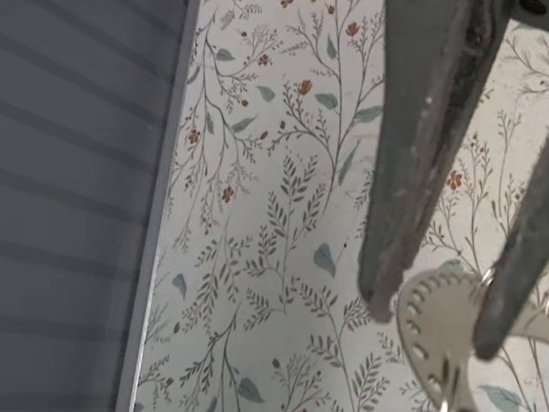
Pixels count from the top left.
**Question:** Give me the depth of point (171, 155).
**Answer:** 67.4 cm

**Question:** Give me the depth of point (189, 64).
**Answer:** 70.4 cm

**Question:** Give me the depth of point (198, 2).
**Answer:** 73.0 cm

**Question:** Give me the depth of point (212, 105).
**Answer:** 65.5 cm

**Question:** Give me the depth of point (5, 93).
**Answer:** 59.0 cm

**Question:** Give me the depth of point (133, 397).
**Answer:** 61.5 cm

